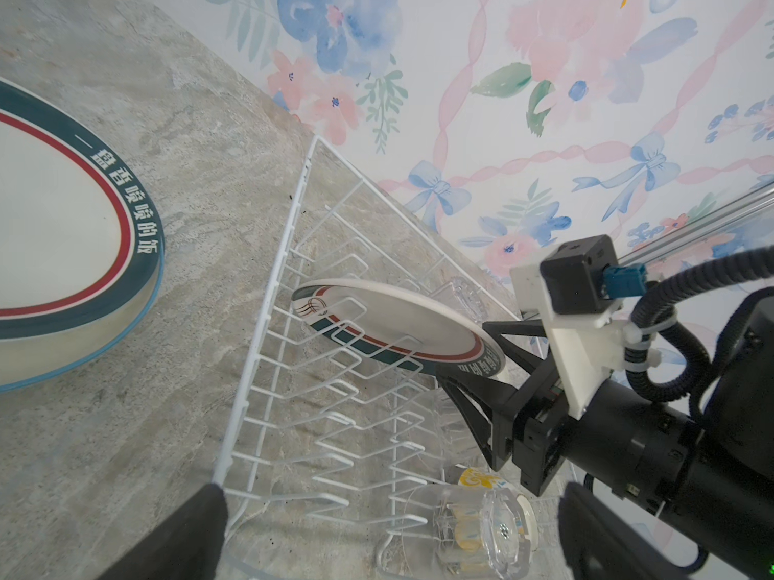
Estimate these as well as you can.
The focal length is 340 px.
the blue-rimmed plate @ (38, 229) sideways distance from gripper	Left: 9.0 in.
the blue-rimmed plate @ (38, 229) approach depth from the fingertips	6.3 in.
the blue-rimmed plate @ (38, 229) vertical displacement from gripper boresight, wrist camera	Up: 1.2 in.
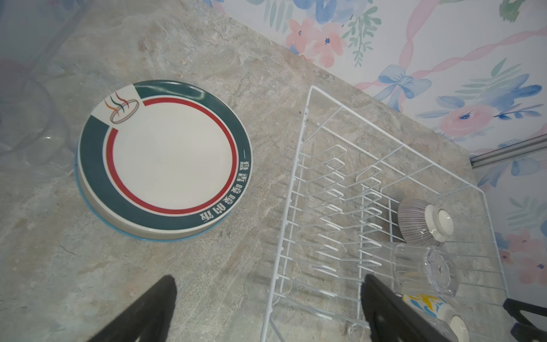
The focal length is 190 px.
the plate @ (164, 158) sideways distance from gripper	Left: 5.4 in.
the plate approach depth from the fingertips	7.0 in.
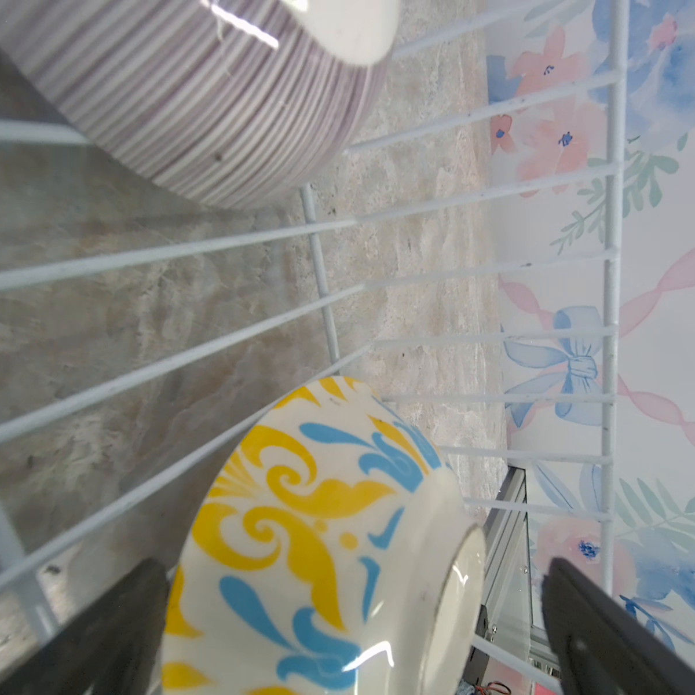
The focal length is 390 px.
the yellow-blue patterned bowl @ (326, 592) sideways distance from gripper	Left: 0.2 in.
